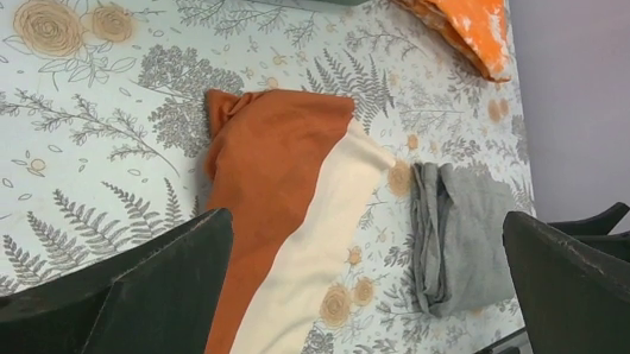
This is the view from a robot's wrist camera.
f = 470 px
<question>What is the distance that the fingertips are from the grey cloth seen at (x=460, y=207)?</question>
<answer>about 43.8 cm</answer>
